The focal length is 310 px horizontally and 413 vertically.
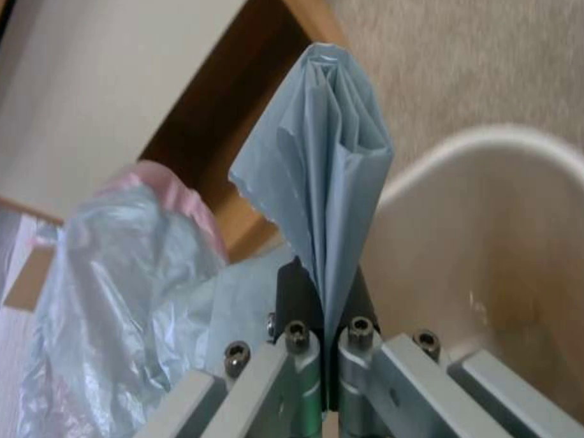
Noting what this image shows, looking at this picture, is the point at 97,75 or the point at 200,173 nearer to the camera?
the point at 97,75

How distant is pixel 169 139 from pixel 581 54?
70.2 cm

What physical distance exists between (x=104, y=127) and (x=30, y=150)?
88mm

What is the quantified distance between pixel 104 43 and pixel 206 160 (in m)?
0.38

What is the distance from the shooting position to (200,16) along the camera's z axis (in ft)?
1.10

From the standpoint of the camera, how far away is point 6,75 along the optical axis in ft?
1.03

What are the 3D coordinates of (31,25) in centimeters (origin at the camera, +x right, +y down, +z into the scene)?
(-24.8, -13.9, 29.4)

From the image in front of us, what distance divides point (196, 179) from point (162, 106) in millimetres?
320

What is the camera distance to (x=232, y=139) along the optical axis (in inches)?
26.15

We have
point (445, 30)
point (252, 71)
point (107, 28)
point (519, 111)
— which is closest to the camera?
point (107, 28)

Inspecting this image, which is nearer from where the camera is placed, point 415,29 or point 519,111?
point 519,111

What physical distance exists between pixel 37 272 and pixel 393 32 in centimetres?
108.1

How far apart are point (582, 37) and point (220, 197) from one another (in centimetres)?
58.4

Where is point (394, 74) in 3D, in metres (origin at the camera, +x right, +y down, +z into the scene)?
(0.179, -0.189, 0.541)

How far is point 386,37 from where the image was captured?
0.58 metres

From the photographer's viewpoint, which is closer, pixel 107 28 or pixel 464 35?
pixel 107 28

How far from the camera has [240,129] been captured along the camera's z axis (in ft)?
2.15

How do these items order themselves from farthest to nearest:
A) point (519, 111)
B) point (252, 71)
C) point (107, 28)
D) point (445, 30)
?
point (252, 71), point (445, 30), point (519, 111), point (107, 28)

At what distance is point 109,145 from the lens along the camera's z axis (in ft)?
1.31

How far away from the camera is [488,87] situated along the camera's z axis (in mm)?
428

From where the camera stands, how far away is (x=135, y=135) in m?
0.40

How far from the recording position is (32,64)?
316 millimetres

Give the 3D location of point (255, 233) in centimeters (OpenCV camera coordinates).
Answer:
(-6.9, 2.0, 58.3)
